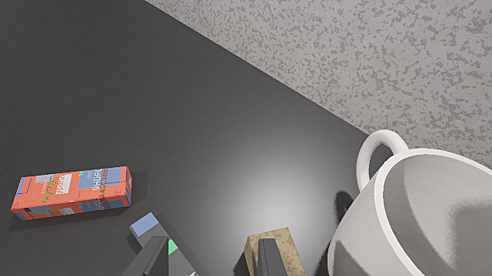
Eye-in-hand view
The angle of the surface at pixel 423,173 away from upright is 1 deg.
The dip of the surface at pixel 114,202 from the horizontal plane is 90 deg.
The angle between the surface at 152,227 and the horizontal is 0 deg.
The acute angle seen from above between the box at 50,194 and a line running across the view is 13 deg.
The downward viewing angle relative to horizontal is 49 deg.
